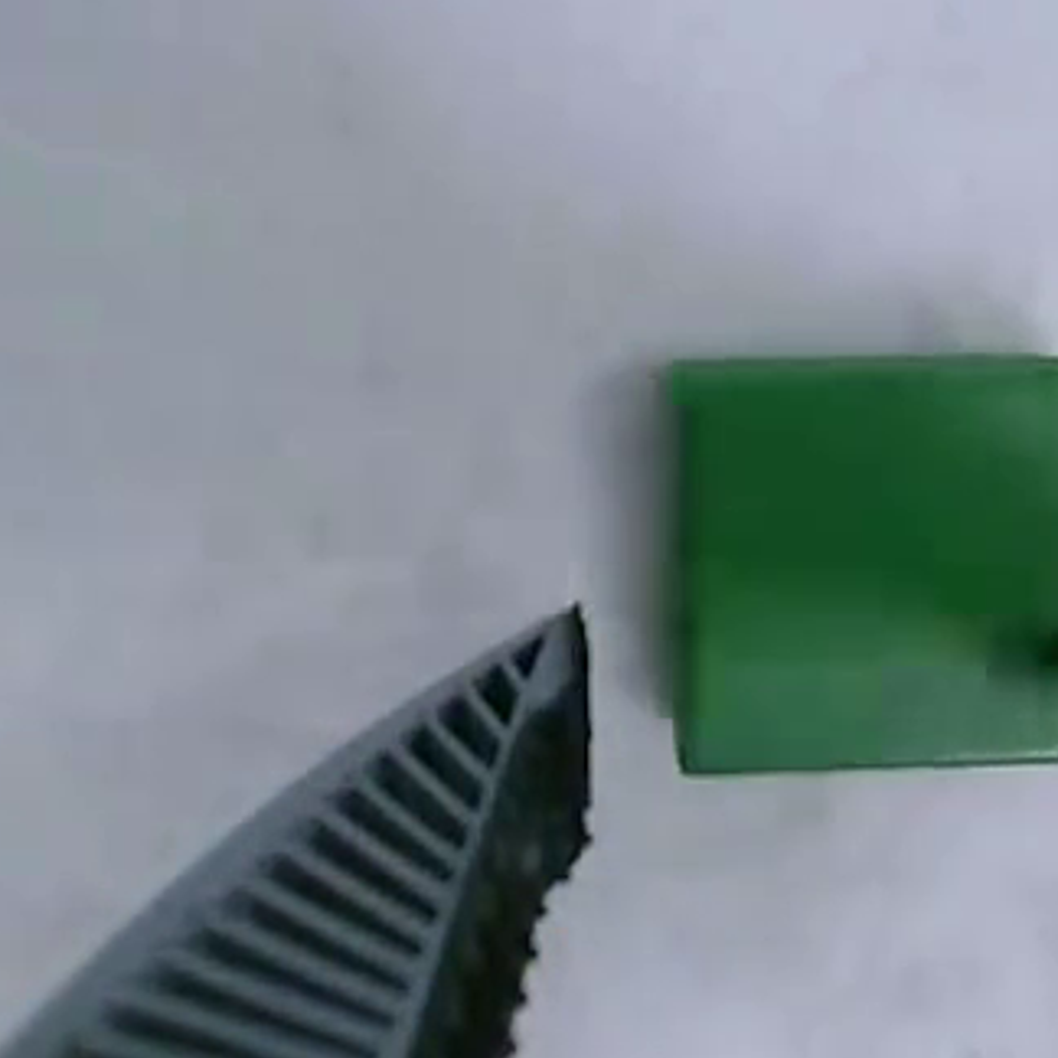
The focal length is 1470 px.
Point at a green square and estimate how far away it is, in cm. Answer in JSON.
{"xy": [880, 560], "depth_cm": 12.4}
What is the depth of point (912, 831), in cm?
13.9
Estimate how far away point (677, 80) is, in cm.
12.4
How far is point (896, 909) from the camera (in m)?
0.14
